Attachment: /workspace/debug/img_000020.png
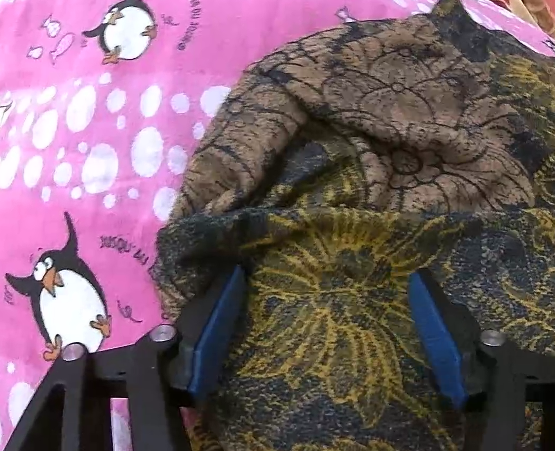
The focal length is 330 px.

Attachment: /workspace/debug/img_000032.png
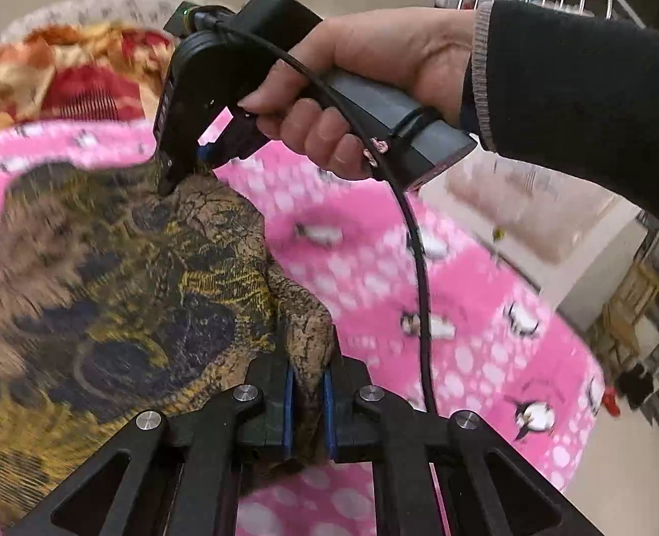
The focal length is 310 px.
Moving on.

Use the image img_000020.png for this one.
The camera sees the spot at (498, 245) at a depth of 113 millimetres.
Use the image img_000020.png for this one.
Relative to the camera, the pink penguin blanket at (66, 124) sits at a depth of 134 millimetres.
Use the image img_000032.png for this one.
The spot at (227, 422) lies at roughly 66 millimetres from the camera.
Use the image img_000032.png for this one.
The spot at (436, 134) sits 122 millimetres from the camera.
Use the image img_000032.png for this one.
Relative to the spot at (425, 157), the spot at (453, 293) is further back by 177 millimetres.
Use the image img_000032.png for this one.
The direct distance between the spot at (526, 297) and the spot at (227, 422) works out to 382 millimetres.
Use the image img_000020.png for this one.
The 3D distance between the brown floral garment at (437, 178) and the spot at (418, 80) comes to 50 millimetres.
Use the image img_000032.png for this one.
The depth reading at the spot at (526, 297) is 336 millimetres.
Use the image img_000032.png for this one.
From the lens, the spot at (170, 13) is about 615 millimetres away.
